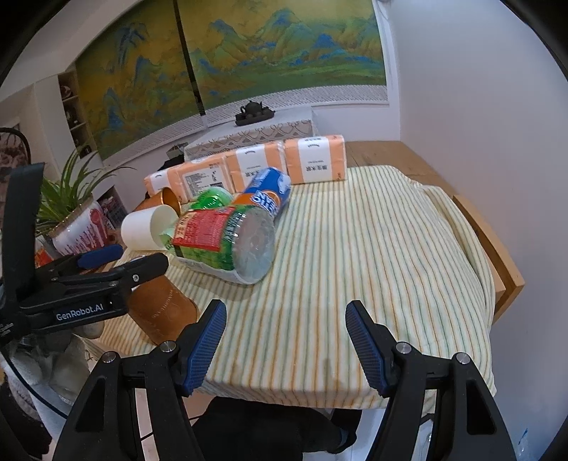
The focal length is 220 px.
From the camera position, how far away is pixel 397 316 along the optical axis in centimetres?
17.9

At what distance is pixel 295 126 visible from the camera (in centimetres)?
93.2

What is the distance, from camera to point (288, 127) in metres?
0.939

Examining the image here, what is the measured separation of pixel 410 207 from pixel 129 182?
2.682m

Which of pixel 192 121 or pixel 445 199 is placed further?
pixel 192 121

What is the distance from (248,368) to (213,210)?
0.165 m

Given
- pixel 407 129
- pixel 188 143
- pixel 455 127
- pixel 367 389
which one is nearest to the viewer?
pixel 367 389

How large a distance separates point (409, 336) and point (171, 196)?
1.535 feet

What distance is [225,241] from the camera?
195mm

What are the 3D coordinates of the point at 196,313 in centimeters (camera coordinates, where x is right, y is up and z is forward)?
(-10.0, -7.6, 22.5)

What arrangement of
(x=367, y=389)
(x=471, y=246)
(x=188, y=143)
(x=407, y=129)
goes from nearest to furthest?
1. (x=367, y=389)
2. (x=471, y=246)
3. (x=407, y=129)
4. (x=188, y=143)

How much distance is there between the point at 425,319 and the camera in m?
0.167

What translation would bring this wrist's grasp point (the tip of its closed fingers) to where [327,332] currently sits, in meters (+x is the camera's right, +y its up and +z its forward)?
(0.038, -0.044, 0.059)

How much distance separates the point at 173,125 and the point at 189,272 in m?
1.895

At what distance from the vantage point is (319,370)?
162 mm

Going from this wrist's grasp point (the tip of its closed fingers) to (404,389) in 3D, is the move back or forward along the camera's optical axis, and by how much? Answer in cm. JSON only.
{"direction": "back", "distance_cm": 7.9}

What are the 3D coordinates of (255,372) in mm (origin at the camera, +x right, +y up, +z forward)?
(-26, -112, 169)

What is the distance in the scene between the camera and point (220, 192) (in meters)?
0.314

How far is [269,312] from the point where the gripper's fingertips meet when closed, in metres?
0.095

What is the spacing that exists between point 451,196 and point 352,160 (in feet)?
2.156

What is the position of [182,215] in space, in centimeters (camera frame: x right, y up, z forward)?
(-12.5, 3.6, 24.5)

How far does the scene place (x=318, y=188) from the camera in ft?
1.289

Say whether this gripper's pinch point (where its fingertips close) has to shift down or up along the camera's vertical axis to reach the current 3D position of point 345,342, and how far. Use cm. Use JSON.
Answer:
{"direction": "down", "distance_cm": 5.0}

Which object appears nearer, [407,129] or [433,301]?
[433,301]

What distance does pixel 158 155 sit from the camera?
1760 millimetres

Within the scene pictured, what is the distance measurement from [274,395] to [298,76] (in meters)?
1.794

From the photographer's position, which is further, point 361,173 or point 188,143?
point 188,143
